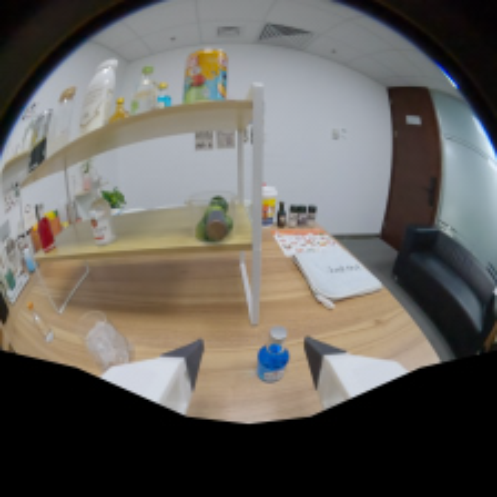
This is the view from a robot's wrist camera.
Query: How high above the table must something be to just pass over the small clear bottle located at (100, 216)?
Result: Measured up from the table, the highest point of the small clear bottle located at (100, 216) is at 23.5 cm.
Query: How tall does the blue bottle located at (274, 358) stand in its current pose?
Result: In this pose, the height of the blue bottle located at (274, 358) is 10.1 cm.
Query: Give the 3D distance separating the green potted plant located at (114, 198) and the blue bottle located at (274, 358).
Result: The distance from the green potted plant located at (114, 198) to the blue bottle located at (274, 358) is 154.6 cm.
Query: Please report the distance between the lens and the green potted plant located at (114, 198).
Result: From the lens, the green potted plant located at (114, 198) is about 119.2 cm away.
